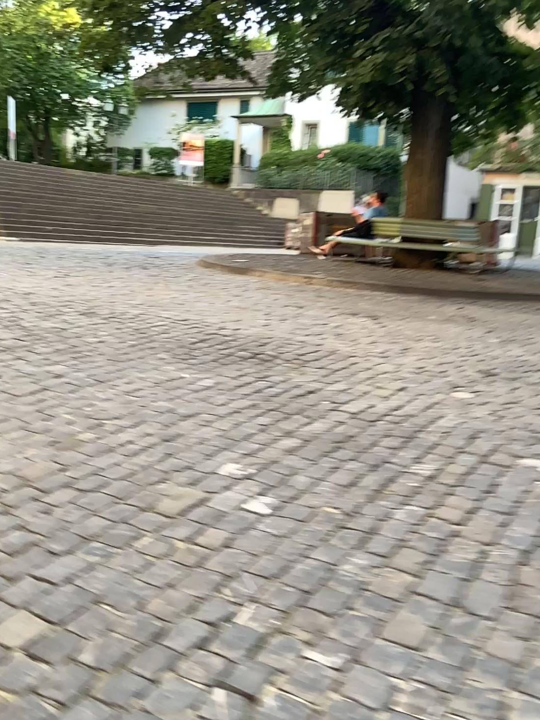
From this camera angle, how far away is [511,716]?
6.31 feet

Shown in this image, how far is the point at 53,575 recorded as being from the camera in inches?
93.2

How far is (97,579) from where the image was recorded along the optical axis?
2.37m

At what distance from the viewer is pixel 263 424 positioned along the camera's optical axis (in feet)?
13.1

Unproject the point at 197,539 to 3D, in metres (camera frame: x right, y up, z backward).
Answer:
(-0.25, -0.62, -2.70)

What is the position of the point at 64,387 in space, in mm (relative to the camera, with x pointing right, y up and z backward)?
(-1120, -151, -4281)

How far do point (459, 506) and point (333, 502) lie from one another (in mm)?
514

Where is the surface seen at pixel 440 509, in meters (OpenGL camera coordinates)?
(0.68, -0.59, -3.12)

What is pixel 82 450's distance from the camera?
340cm

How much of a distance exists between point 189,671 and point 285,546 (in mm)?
783

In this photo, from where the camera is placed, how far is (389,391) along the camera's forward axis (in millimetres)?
4774

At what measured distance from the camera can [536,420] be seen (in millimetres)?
4407

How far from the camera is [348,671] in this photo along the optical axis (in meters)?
2.04

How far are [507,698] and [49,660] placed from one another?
1159mm

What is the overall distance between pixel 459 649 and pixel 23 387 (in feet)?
9.31

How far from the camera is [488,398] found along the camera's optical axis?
4.77 m

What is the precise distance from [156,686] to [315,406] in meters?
2.57
